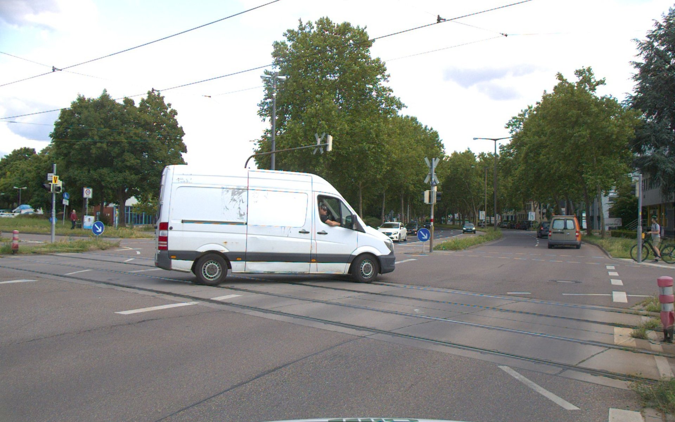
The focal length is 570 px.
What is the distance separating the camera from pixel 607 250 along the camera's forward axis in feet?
92.2

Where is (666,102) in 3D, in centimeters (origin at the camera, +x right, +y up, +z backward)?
(2448, 757, -4295)

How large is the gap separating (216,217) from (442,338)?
681 cm

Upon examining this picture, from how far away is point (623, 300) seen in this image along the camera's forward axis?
11.2 m

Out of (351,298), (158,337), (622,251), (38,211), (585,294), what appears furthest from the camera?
(38,211)

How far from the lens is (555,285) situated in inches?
523

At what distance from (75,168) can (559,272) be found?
45.9m

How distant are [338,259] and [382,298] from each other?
2637 mm

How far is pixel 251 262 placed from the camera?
42.1 feet

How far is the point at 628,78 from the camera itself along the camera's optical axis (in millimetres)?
48594

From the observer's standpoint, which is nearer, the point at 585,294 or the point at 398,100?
the point at 585,294

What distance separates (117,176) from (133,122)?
6385 mm

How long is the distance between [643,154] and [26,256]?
42883 mm

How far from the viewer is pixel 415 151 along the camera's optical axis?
7277cm

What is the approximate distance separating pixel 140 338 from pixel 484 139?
65.9m

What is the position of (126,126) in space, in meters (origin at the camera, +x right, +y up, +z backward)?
(-19.50, 6.98, -51.02)

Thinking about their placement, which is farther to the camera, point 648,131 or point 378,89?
point 378,89

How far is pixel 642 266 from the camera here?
66.5 ft

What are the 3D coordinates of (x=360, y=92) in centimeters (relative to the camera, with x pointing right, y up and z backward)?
(158, 1002, -5195)

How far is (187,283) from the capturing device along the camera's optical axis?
41.8 feet

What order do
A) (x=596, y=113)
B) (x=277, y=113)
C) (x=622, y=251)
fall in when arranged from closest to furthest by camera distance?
(x=622, y=251) < (x=596, y=113) < (x=277, y=113)

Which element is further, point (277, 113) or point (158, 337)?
point (277, 113)

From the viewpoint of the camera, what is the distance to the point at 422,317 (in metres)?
9.05
